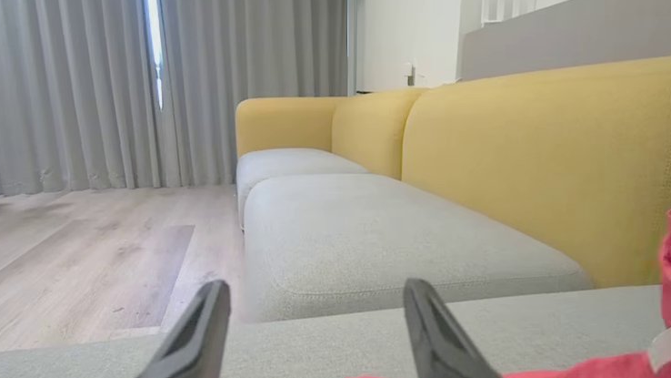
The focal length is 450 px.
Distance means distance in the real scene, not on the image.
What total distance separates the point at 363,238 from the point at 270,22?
314.7 cm

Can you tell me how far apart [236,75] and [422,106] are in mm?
2329

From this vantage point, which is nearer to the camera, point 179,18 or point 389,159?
point 389,159

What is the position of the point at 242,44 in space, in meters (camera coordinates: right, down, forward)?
(-0.720, -1.097, 3.565)

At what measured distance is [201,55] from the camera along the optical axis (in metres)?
3.514

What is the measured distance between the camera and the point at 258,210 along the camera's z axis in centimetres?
120.6

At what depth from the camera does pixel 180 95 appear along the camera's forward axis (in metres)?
3.524

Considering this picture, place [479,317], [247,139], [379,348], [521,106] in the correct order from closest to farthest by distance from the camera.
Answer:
[379,348]
[479,317]
[521,106]
[247,139]

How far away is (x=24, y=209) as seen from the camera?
2.757 meters

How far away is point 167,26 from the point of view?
3437mm

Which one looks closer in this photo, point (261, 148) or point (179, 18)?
point (261, 148)

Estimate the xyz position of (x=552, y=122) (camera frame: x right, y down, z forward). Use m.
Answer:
(0.430, -0.130, 0.931)

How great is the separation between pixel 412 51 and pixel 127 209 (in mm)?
1919

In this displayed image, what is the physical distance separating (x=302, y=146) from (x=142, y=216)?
1060 mm

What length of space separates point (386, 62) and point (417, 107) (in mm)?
1247

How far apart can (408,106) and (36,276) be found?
1.555 m

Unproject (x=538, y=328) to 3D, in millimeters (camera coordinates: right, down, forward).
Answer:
(198, 135, 426)

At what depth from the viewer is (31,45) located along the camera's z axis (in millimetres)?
3244

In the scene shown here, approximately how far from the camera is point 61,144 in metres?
3.380

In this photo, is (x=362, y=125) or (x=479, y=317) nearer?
(x=479, y=317)

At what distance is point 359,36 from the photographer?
341.4 centimetres

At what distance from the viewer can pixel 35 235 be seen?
7.042ft

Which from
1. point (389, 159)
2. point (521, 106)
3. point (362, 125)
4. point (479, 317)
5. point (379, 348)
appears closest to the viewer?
point (379, 348)
